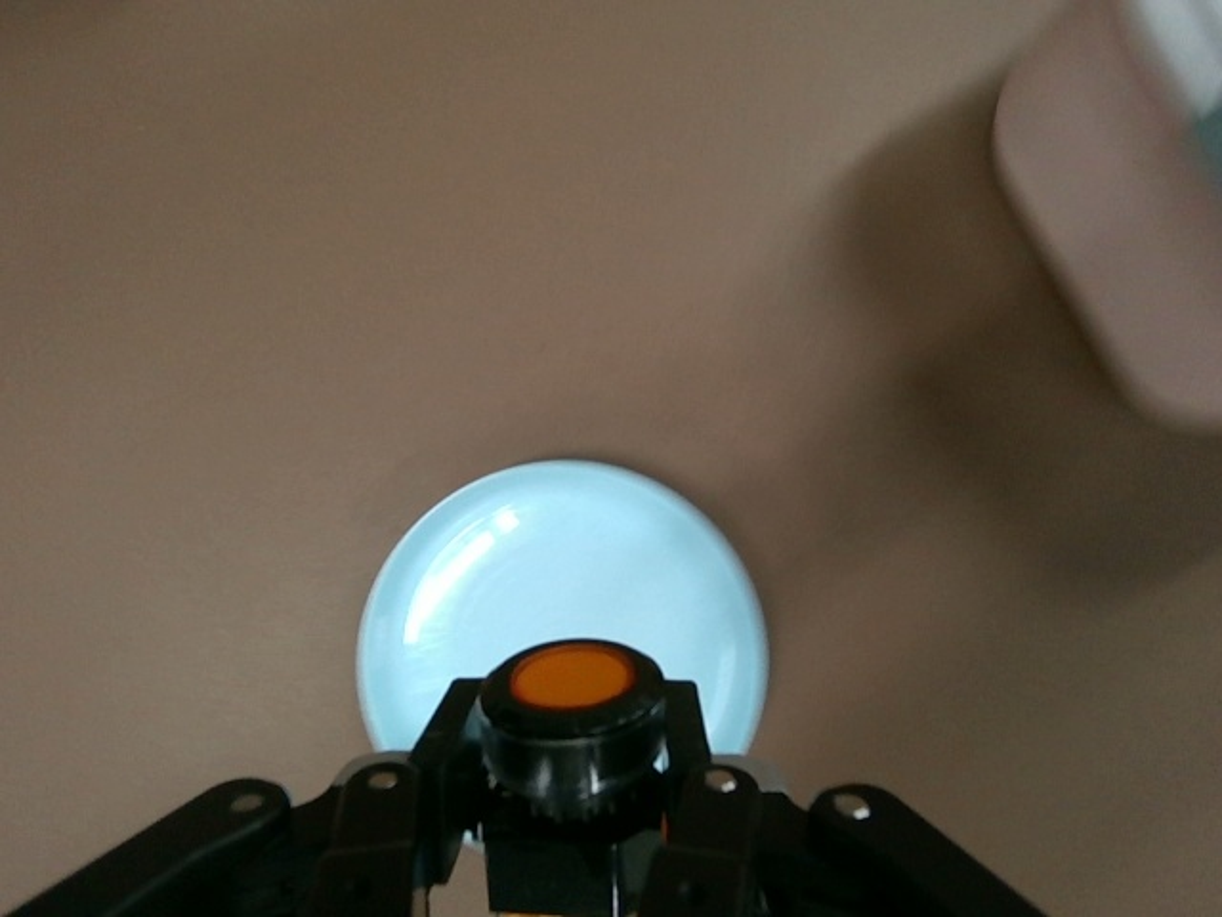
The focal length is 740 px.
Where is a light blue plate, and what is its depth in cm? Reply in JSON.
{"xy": [545, 553], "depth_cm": 34.7}
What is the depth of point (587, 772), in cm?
12.2
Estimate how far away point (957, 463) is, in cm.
35.5
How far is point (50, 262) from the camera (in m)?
0.356
